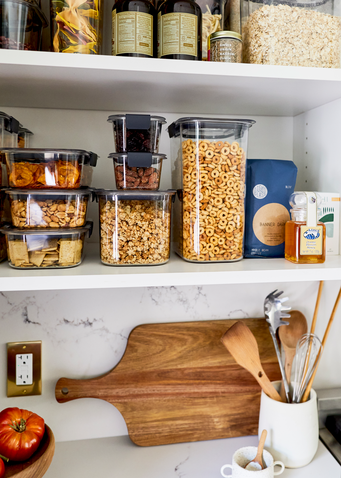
the sightglass coffee bag seen at (267, 206) actual length: 16 cm
the sightglass coffee bag seen at (267, 206) width (real): 7 cm
Euclidean the sightglass coffee bag seen at (267, 206)–the metal pasta server seen at (273, 324): 26 cm
